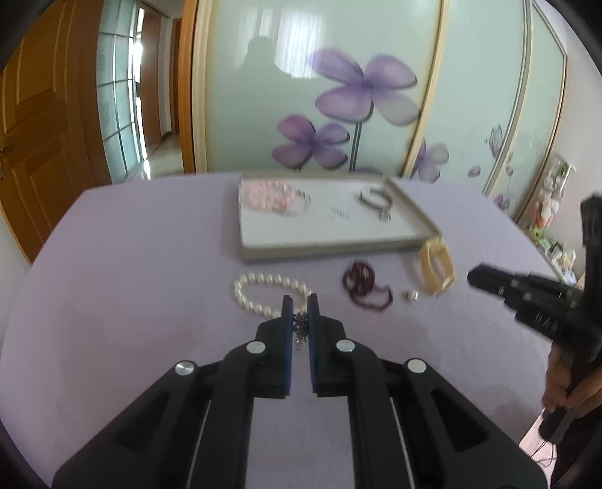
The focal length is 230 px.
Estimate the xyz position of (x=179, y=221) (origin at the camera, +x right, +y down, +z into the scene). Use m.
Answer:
(-0.176, -0.035, 0.304)

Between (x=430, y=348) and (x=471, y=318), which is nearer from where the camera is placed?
(x=430, y=348)

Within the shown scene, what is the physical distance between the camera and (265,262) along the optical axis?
0.879ft

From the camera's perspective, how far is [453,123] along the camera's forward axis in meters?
0.793

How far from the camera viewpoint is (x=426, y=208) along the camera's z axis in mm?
430

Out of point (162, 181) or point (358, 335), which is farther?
point (162, 181)

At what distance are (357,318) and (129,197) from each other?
429 mm

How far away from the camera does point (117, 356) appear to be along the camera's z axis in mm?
150

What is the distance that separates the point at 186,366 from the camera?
5.9 cm

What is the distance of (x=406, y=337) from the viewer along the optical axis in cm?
21.2

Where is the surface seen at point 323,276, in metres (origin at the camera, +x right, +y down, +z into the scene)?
(0.027, 0.036, 0.264)

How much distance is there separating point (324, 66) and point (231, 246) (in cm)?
65.9

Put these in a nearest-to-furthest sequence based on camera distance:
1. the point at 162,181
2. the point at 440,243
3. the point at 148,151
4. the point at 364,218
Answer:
the point at 440,243
the point at 364,218
the point at 162,181
the point at 148,151

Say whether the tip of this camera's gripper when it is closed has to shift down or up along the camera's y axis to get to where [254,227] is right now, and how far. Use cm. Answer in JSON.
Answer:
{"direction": "up", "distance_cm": 6.0}

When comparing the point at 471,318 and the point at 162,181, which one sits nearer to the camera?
the point at 471,318

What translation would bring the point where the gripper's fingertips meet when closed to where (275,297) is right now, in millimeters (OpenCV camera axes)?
(-25, 19, 103)

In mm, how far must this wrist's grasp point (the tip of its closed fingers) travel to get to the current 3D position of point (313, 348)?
51

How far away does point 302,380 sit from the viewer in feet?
0.563

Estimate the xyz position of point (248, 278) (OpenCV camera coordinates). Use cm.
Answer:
(-5.6, 3.6, 24.3)

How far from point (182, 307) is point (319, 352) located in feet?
0.604

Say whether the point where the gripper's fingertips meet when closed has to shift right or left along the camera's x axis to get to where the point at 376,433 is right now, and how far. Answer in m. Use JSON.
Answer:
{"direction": "right", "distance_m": 0.018}

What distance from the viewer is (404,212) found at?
0.394 metres

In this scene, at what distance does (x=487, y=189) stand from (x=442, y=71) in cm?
91.9

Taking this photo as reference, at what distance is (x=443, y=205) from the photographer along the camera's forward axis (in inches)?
18.20

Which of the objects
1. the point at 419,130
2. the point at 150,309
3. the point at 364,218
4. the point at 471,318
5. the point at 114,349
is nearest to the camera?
the point at 114,349

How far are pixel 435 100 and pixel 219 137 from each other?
2.865 ft

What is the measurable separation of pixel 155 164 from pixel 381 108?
2555 millimetres
